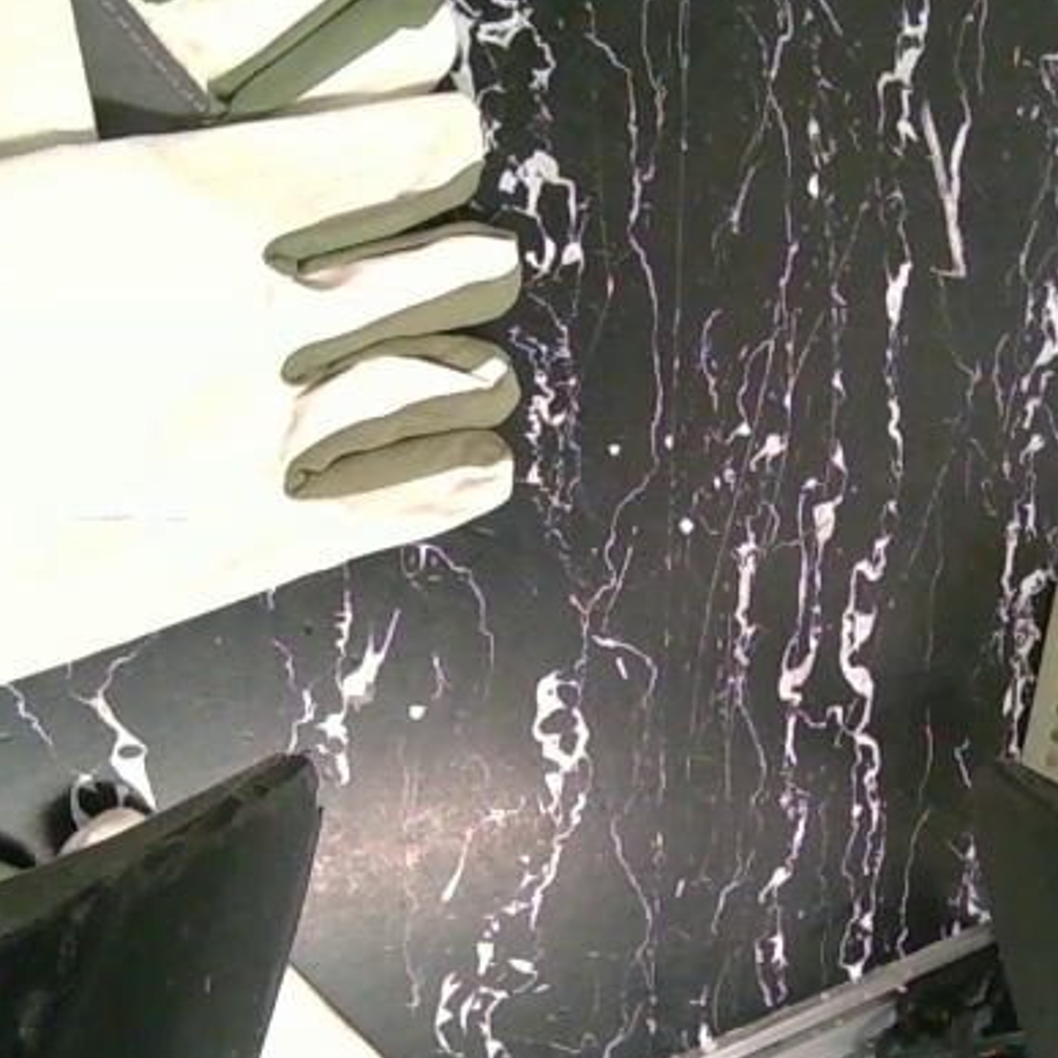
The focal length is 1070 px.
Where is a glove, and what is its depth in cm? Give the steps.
Position in the image: (137, 388)
Opposite edges: (61, 148), (187, 616)
Size in pixels = sqrt((187 - 61)**2 + (616 - 148)**2) = 485 px
True size ~ 13.2 cm
Distance from the camera = focal length * true size / size in pixels = 1070 * 13.2 / 485 = 29.1 cm
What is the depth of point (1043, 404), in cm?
57.3
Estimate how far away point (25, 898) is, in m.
0.091
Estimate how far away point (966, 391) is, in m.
0.535
